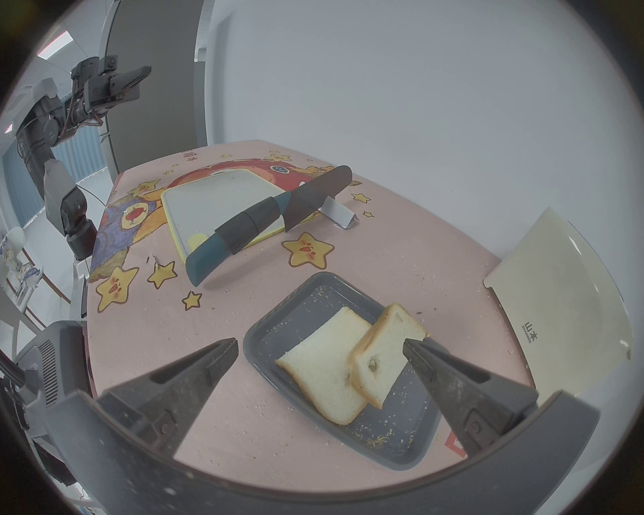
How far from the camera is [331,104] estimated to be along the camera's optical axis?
39.8cm

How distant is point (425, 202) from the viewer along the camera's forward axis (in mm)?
368

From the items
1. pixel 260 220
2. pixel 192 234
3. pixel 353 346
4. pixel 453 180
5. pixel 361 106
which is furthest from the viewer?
pixel 361 106

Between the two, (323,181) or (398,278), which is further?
(323,181)

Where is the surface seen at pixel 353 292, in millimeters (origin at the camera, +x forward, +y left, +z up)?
(163, -31, -34)

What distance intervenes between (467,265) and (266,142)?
2.649 feet

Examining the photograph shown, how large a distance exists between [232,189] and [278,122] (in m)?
0.479

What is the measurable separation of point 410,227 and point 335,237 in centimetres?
15.7

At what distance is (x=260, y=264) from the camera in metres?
0.182

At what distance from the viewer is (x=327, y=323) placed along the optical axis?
137 millimetres

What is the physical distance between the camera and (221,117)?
0.821 metres

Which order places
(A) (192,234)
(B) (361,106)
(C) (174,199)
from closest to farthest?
1. (A) (192,234)
2. (C) (174,199)
3. (B) (361,106)

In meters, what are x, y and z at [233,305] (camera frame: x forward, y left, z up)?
(0.143, 0.078, -0.043)

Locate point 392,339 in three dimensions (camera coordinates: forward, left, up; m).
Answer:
(0.118, -0.054, -0.062)

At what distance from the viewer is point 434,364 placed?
0.211 ft

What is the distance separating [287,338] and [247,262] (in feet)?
0.314

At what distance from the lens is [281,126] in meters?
0.561

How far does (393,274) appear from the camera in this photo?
202 millimetres

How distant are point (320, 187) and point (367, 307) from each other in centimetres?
16.0

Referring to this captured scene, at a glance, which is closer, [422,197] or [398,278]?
[398,278]

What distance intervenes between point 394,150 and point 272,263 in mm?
390

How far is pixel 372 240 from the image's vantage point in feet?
0.805

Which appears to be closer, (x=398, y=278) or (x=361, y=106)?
(x=398, y=278)
